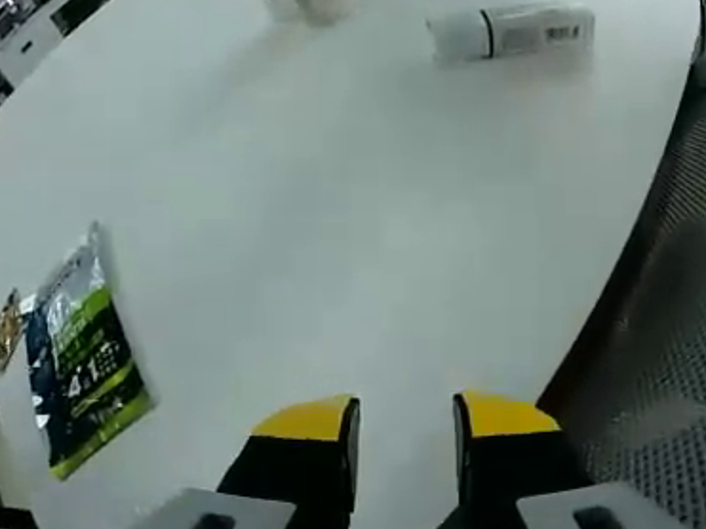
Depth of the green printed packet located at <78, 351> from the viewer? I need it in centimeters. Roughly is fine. Its depth is about 22 cm.
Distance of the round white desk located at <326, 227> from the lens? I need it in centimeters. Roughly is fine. It's roughly 21 cm from the lens.
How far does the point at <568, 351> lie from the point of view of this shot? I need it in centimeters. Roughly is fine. Around 15 cm.
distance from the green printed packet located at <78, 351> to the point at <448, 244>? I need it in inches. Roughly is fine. Estimated: 10 in.
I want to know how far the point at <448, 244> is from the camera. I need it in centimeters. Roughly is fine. Its depth is about 19 cm.
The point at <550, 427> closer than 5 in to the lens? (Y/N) Y.
